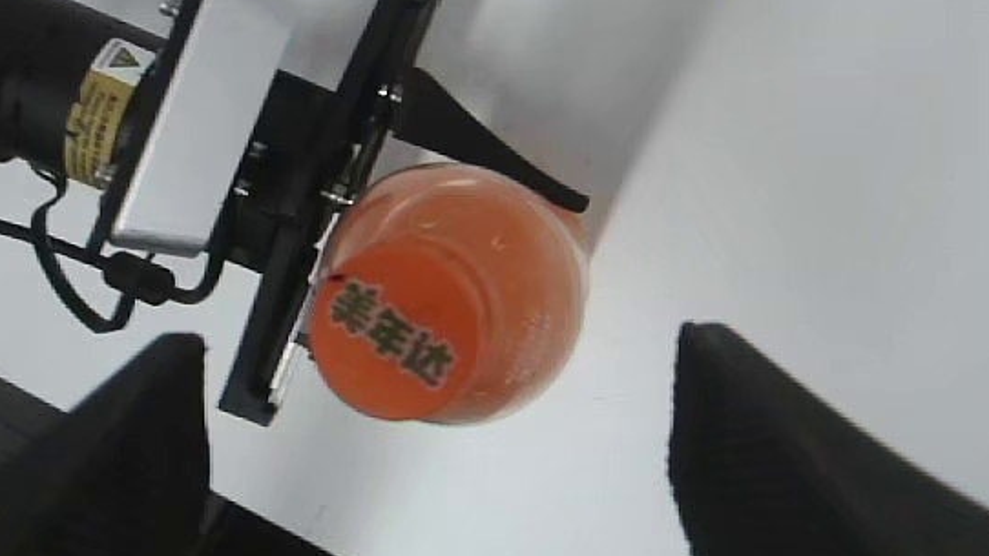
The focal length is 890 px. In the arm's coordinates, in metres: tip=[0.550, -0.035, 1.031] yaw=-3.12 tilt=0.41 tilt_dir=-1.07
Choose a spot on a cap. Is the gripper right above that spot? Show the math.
Cap: pixel (393, 327)
Where the gripper would land: (466, 362)
Offset right in the picture: about -0.011 m
Offset up in the picture: about 0.005 m
Picture right, in the arm's axes = (cos(yaw), sin(yaw)) = (cos(-3.12), sin(-3.12)) = (-1.000, -0.022)
Picture up, in the arm's axes = (-sin(yaw), cos(yaw)) = (0.022, -1.000)
Move = offset right * picture right + offset up * picture up = -0.011 * (-1.000, -0.022) + 0.005 * (0.022, -1.000) = (0.011, -0.005) m
Target = tip + move = (0.550, -0.035) + (0.011, -0.005) = (0.561, -0.040) m
Length of the move = sqrt(0.011^2 + (-0.005)^2) = 0.012 m
Lined up (within 0.02 m)? 0.012 < 0.02, so yes
